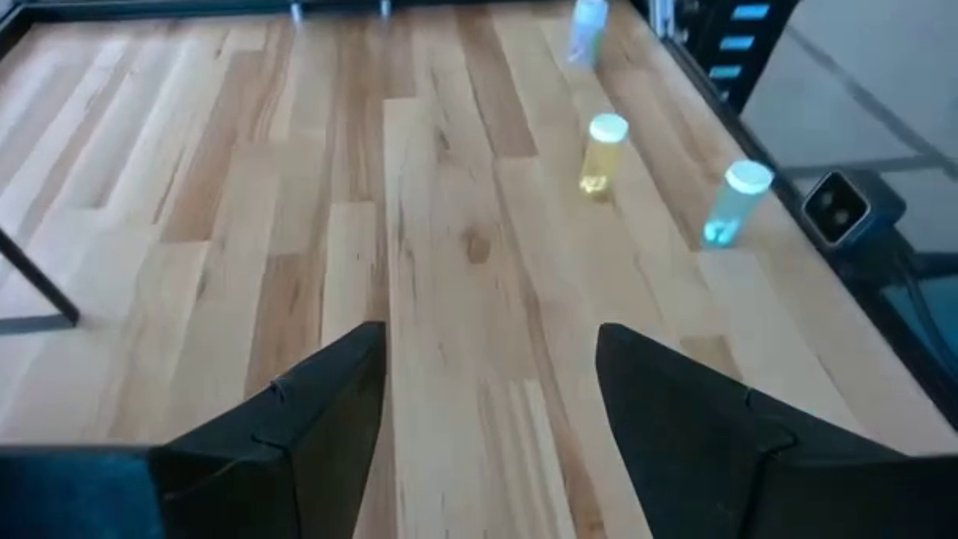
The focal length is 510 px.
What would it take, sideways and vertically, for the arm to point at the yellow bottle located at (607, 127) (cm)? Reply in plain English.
Approximately 10.0 centimeters right and 1.8 centimeters up.
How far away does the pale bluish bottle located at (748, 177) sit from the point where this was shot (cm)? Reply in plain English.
It's 33.9 centimeters away.
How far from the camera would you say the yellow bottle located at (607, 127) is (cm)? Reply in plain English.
Roughly 37.3 centimeters from the viewpoint.
